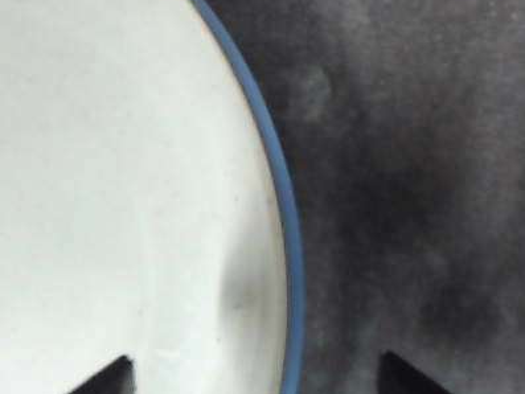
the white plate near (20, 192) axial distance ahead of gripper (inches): 2.2
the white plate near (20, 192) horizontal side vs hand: left
